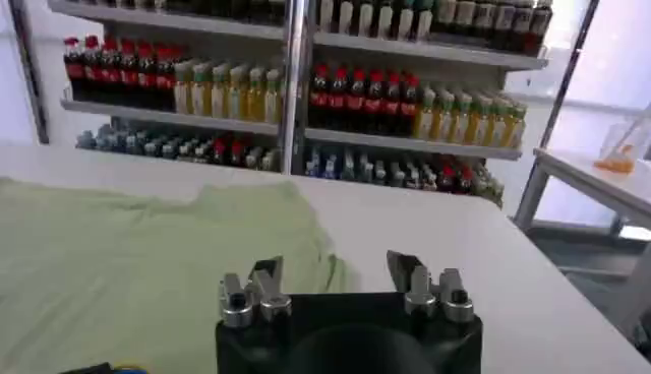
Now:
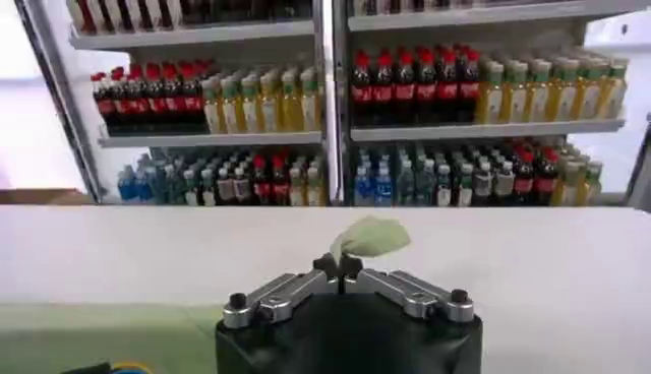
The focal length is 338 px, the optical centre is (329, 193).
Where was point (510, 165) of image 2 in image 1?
[434, 177]
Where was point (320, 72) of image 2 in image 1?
[286, 74]
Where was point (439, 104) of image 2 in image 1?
[383, 117]
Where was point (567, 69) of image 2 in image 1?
[483, 105]
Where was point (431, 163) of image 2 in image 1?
[371, 166]
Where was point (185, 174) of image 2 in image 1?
[146, 146]
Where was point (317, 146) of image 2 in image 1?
[274, 140]
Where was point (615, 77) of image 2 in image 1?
[518, 118]
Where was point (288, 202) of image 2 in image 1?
hidden
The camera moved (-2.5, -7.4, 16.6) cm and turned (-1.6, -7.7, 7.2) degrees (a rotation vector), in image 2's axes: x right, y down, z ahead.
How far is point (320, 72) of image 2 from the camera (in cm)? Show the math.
Same point in image 1: (286, 74)
Lens distortion: small
With the camera's turn undone = (286, 74) rotated by (1.6, 7.7, -7.2) degrees = (316, 68)
Shift in x = 316 - 320 = -4 px, too small to triangulate
Depth: about 104.9 cm
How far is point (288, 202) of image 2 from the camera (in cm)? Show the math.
Same point in image 1: hidden, so can't triangulate
Depth: about 134.6 cm
